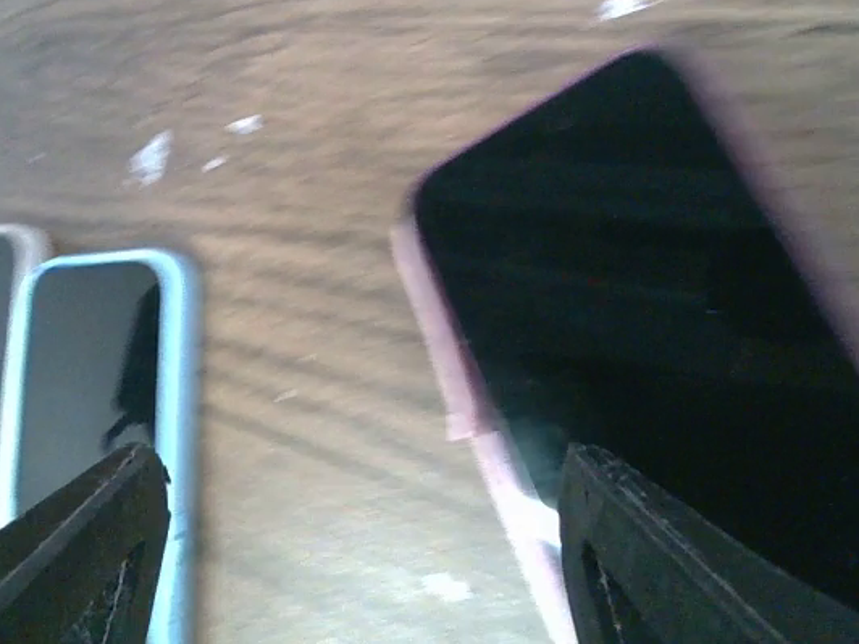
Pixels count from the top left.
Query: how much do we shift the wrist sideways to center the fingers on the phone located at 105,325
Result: 85 mm to the left to line up with the phone located at 105,325.
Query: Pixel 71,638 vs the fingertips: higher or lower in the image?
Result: In the image, pixel 71,638 appears lower than the fingertips.
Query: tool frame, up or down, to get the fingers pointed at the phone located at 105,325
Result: For pointing at the phone located at 105,325, the required vertical shift in the gripper's own frame is down.
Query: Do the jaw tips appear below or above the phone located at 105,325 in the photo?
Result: The jaw tips appear below the phone located at 105,325 in the photo.
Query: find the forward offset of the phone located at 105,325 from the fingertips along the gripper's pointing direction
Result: 107 mm from the fingertips.
